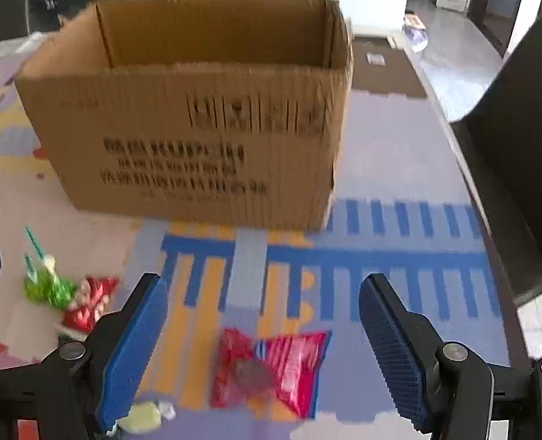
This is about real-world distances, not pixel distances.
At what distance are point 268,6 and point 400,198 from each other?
21.3 centimetres

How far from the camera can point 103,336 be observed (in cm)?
8.3

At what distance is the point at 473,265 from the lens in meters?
0.277

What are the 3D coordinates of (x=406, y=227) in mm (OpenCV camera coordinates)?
(119, 8, 305)

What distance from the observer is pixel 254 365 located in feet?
0.688

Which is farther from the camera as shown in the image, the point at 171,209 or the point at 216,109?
the point at 171,209

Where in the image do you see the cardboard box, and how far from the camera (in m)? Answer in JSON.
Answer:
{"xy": [194, 112], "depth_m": 0.208}

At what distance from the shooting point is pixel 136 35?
1.005 ft

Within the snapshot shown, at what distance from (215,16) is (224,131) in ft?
0.487

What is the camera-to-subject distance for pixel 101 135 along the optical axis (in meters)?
0.229

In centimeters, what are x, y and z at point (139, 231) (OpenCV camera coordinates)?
(-11.4, 1.2, 30.2)

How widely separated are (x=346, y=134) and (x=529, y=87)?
0.476 meters

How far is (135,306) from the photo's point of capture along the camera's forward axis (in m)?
0.097

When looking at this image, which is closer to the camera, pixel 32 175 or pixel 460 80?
pixel 32 175

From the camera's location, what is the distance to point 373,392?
0.722 feet

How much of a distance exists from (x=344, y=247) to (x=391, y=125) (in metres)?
0.185

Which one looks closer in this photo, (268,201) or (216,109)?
(216,109)

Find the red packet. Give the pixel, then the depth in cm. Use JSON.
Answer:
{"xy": [273, 371], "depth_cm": 20.2}

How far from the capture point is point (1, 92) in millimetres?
471
